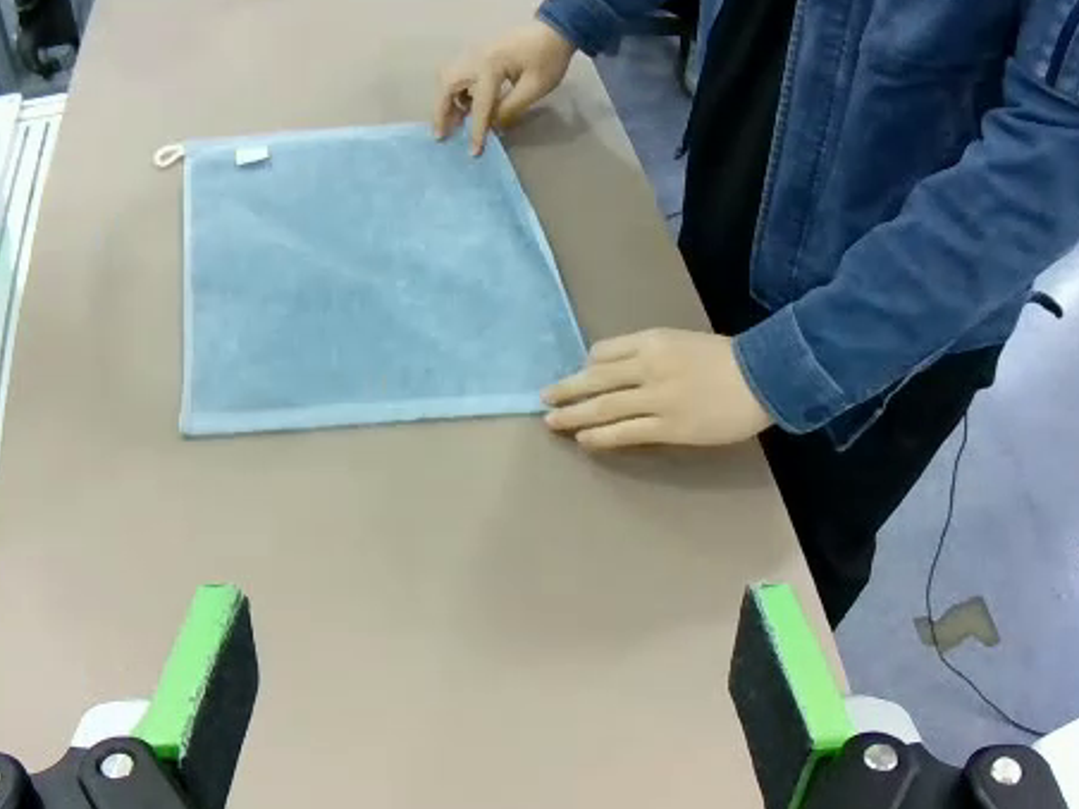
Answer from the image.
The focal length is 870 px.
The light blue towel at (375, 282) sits 728 mm from the camera.
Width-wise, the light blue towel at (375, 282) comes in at 320 mm.
